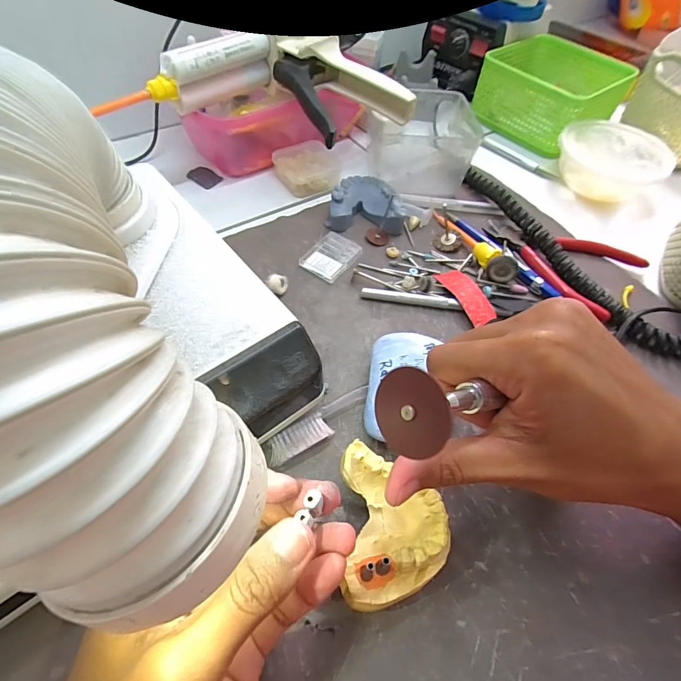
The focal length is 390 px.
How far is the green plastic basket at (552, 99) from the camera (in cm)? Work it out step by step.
Edge pixels: (482, 62), (613, 114)
Physical span ≈ 16.5 cm
Apparent span = √((613 − 482)² + (114 − 62)²) = 141 px
Distance from the camera = focal length × physical span / apparent span = 390 × 16.5 / 141 = 45.6 cm
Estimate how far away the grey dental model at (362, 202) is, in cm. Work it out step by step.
Edge pixels: (328, 216), (408, 216)
Physical span ≈ 7.3 cm
Apparent span = 408 − 328 = 80 px
Distance from the camera = focal length × physical span / apparent span = 390 × 7.3 / 80 = 35.6 cm
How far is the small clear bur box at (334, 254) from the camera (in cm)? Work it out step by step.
Edge pixels: (313, 274), (349, 239)
Physical span ≈ 4.2 cm
Apparent span = √((349 − 313)² + (274 − 239)²) = 50 px
Distance from the camera = focal length × physical span / apparent span = 390 × 4.2 / 50 = 32.8 cm
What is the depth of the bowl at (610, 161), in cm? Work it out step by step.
Edge pixels: (558, 161), (676, 161)
Physical span ≈ 12.0 cm
Apparent span = 676 − 558 = 118 px
Distance from the camera = focal length × physical span / apparent span = 390 × 12.0 / 118 = 39.7 cm
